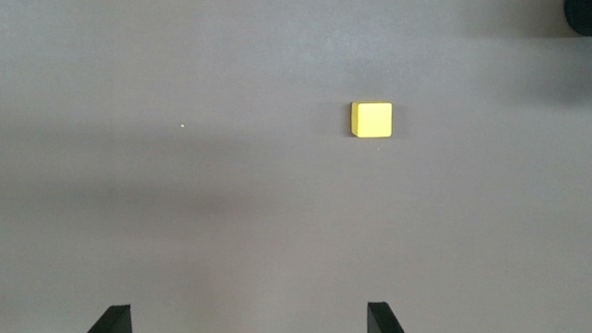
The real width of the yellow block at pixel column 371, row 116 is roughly 5.9 centimetres.
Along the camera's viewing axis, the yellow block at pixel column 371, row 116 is 59.0 centimetres out.
